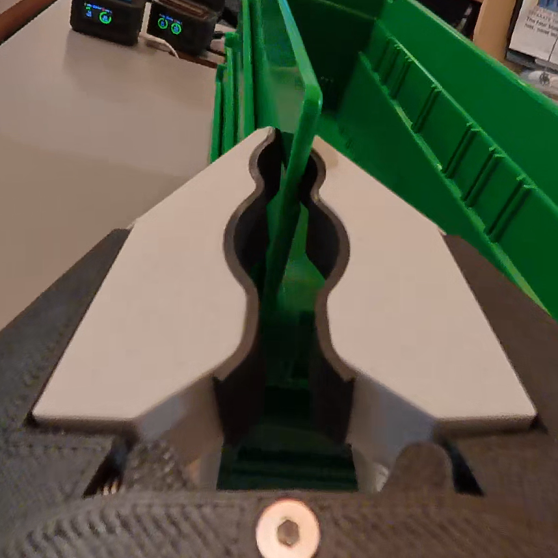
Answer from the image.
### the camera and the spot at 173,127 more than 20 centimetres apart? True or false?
true

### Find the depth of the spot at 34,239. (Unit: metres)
0.338 metres

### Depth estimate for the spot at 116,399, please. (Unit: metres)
0.071 metres

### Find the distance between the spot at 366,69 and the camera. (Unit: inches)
12.9 inches

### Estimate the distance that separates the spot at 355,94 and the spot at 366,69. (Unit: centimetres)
1.9 centimetres

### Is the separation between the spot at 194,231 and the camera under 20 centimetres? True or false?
true

